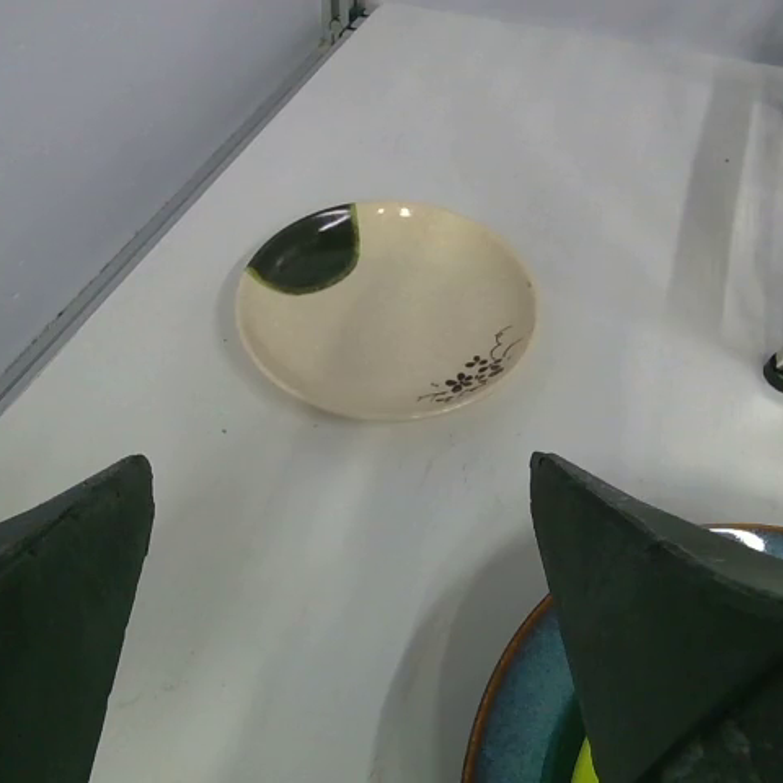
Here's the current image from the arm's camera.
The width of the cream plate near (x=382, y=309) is 150 millimetres.
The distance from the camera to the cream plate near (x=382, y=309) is 336 millimetres.
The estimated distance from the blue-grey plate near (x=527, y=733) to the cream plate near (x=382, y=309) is 209 millimetres.
